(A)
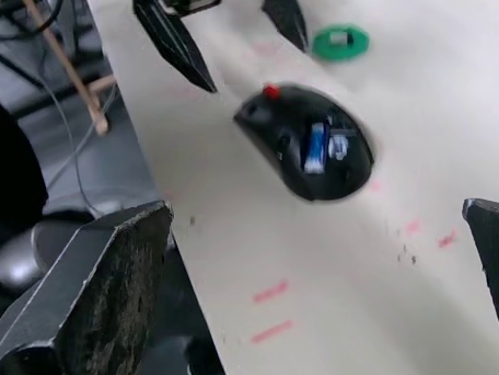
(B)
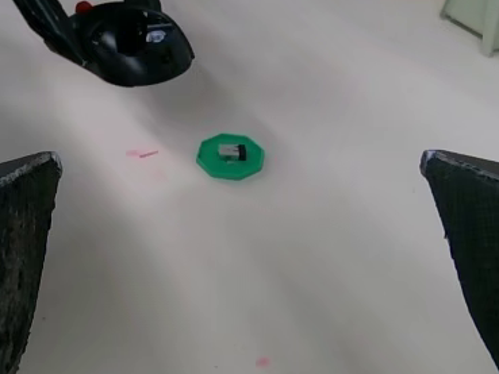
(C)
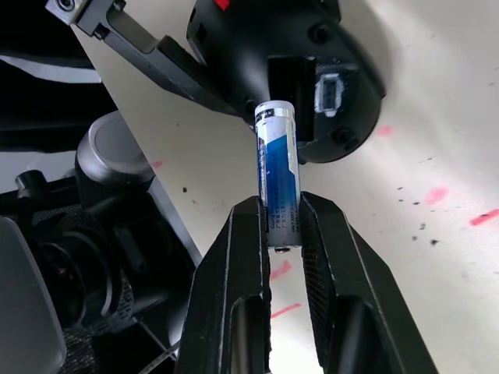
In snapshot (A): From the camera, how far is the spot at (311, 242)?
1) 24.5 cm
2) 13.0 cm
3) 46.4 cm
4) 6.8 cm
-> 1
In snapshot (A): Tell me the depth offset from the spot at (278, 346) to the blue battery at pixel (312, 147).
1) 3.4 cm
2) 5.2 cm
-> 2
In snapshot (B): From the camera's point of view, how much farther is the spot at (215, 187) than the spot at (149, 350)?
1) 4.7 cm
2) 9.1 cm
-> 2
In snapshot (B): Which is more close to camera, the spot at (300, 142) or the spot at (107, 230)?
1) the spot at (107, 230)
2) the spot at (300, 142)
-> 1
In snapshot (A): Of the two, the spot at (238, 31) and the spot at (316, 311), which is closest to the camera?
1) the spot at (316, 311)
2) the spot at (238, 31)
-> 1
